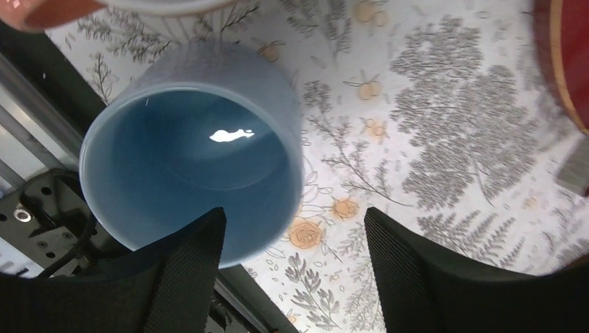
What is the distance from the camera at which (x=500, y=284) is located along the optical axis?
0.155 ft

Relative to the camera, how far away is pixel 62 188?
0.218m

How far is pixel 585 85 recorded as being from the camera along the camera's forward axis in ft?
0.680

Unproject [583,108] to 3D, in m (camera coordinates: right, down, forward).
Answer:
(0.193, -0.039, 0.204)

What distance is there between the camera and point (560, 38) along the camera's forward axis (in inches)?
6.76

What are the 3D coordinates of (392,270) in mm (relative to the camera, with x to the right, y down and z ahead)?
(32, 34, 102)

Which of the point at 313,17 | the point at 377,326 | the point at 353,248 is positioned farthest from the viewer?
the point at 377,326

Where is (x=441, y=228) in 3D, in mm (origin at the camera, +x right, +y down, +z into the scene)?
(126, 54, 265)

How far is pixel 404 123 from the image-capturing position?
8.62 inches

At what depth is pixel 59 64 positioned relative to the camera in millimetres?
187

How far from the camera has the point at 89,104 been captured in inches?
7.86

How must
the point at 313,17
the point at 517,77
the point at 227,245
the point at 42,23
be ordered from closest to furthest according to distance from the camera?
the point at 42,23
the point at 227,245
the point at 313,17
the point at 517,77

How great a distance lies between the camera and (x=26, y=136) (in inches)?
7.93

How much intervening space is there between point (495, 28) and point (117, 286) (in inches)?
9.31

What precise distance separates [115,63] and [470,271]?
0.206 meters

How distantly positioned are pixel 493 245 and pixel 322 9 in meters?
0.252

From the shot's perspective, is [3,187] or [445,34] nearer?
[445,34]

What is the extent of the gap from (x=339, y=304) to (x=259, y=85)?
0.237 meters

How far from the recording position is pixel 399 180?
23.9 centimetres

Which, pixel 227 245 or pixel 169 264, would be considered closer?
pixel 169 264

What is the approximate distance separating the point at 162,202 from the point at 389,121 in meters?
0.156

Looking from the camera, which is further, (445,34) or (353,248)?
(353,248)

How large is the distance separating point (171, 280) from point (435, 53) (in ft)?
0.649
